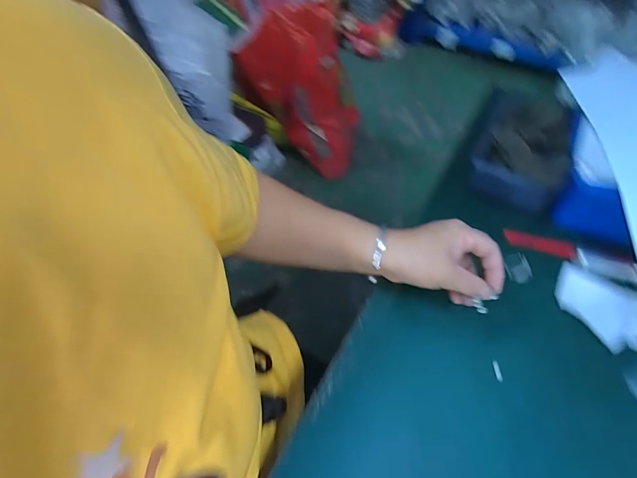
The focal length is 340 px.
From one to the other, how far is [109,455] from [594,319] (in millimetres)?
405

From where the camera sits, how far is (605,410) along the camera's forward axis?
0.956 feet

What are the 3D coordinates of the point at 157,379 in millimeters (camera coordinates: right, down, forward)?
(-71, 62, 157)

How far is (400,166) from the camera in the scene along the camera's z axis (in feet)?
4.48

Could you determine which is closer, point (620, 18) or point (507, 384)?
point (507, 384)

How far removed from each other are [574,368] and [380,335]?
7.29 inches

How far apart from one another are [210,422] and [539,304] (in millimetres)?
326

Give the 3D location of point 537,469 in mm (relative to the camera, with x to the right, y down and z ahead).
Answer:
(197, 207, 294)

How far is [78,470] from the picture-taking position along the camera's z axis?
0.469 ft

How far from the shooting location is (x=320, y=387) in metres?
0.34

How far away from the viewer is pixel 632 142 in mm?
318

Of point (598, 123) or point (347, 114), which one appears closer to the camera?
point (598, 123)

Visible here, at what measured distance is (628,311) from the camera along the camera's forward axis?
0.32m

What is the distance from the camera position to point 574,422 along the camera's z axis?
0.30 metres

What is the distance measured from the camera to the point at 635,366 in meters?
0.30

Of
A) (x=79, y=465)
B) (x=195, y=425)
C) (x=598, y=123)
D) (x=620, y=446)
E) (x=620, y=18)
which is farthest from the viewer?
(x=620, y=18)

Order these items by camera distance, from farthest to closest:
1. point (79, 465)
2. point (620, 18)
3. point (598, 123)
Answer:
point (620, 18) > point (598, 123) > point (79, 465)

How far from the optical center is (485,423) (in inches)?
12.66

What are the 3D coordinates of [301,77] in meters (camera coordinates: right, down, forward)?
(-0.059, -0.587, 1.239)

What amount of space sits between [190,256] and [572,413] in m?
0.35

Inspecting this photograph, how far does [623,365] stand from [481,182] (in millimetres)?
231

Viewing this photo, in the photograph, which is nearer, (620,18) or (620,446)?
(620,446)

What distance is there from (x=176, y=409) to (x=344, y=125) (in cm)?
131.9
